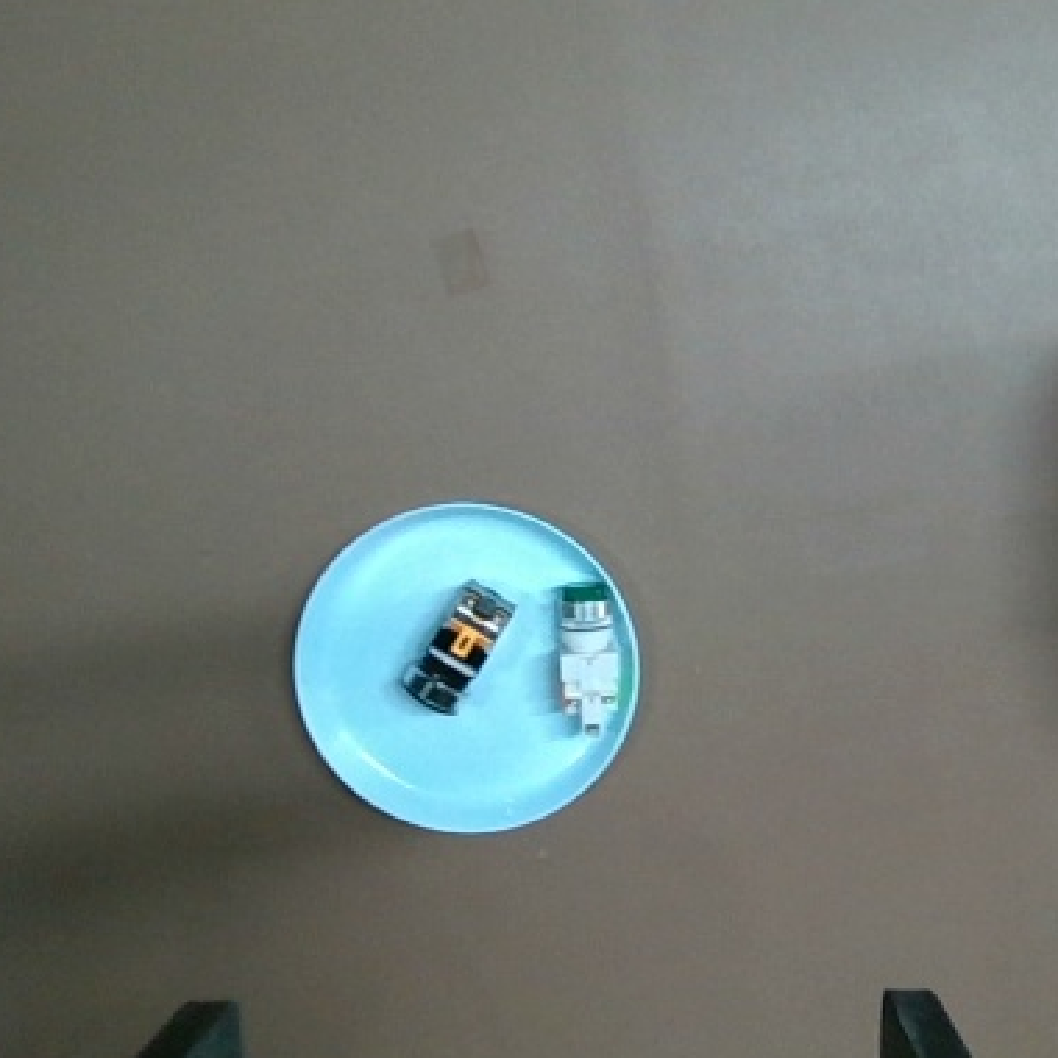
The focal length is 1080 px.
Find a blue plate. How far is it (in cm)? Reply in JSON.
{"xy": [374, 725], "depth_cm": 60.3}
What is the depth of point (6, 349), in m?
0.556
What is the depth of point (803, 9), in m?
0.547
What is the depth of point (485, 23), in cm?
53.9
